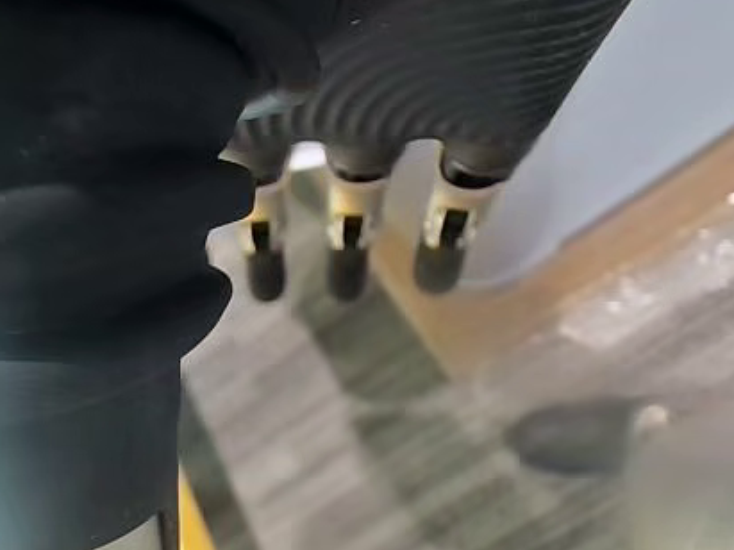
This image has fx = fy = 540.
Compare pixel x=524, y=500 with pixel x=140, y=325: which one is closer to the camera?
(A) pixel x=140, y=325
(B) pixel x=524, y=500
(A) pixel x=140, y=325
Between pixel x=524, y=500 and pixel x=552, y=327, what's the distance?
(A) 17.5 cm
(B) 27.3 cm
(A) 17.5 cm
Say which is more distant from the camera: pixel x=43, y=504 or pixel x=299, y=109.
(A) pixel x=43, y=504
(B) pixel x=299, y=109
(B) pixel x=299, y=109
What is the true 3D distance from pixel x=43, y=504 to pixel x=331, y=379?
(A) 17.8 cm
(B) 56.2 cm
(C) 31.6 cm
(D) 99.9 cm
(B) 56.2 cm
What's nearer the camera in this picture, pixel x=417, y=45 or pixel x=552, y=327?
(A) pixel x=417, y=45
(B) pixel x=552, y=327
(A) pixel x=417, y=45
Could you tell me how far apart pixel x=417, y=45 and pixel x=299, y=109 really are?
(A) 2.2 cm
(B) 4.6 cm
(A) 2.2 cm
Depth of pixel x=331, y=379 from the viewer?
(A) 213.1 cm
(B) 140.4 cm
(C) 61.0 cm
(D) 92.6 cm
(C) 61.0 cm
